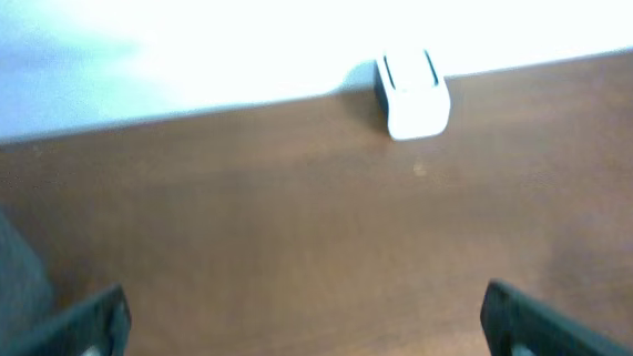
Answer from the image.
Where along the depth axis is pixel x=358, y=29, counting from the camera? 566 mm
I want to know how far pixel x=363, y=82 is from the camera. 646 mm
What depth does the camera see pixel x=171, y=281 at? 411 mm
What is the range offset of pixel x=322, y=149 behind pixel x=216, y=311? 159 mm
